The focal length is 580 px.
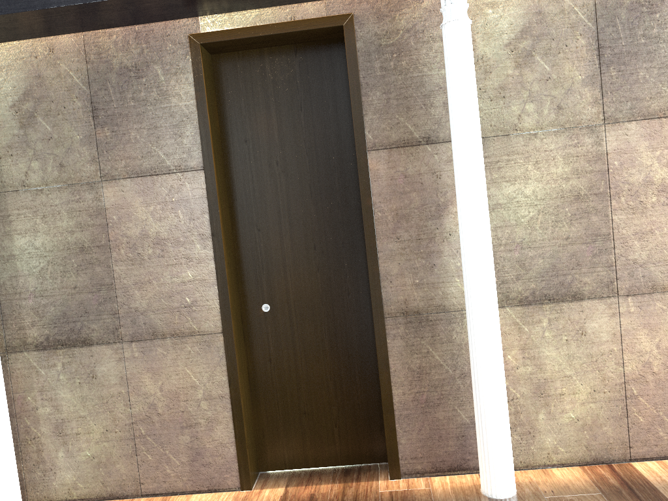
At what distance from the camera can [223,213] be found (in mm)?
3594

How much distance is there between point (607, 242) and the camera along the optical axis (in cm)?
337

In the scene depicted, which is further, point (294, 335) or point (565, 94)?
point (294, 335)

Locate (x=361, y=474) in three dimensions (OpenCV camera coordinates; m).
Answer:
(0.17, 1.42, 3.66)

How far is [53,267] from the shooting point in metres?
3.60

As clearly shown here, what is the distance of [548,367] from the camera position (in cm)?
344

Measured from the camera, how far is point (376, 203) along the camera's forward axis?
3445mm

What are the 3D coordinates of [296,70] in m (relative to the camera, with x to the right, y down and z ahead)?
(-0.24, -1.14, 3.66)

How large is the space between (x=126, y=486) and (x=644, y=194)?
3.61m

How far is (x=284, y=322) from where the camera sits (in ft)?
12.4

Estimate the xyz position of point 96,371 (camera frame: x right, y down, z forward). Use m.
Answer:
(-1.49, 0.76, 3.63)

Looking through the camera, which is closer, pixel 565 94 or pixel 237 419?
pixel 565 94

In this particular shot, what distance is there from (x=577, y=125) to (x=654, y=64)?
54 centimetres

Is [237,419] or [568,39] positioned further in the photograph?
[237,419]

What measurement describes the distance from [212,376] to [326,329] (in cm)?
77

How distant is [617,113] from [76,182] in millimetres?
3239

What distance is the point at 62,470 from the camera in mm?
3681

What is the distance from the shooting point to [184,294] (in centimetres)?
356

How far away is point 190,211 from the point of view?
3.52m

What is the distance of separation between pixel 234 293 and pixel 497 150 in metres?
1.83

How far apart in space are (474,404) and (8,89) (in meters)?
3.36
